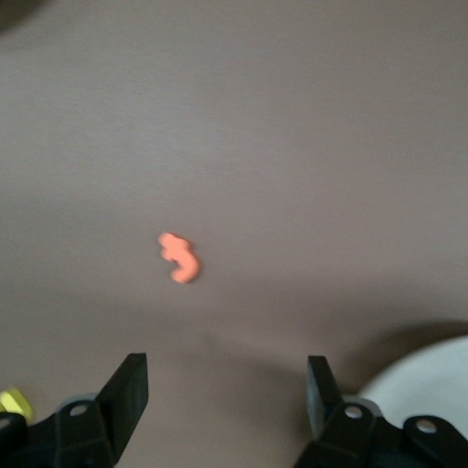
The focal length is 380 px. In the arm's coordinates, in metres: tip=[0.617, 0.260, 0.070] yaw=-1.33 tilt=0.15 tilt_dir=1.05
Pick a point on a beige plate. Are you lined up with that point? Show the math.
Beige plate: at (456, 380)
Spot straight below the gripper: (248, 327)
Error right in the image ≈ 0.124 m
Error up in the image ≈ -0.029 m
Image right, in the arm's axes = (cos(yaw), sin(yaw)) = (cos(-1.33), sin(-1.33)) = (0.238, -0.971)
Image up, in the arm's axes = (-sin(yaw), cos(yaw)) = (0.971, 0.238)
Move = error right · image right + error up · image up = 0.124 · (0.238, -0.971) + (-0.029) · (0.971, 0.238) = (0.001, -0.127) m
New position = tip + move = (0.617, 0.260) + (0.001, -0.127) = (0.618, 0.133) m
Distance to move = √(0.001² + (-0.127)²) = 0.127 m
Lined up (within 0.02 m)? 0.127 ≥ 0.02, so no
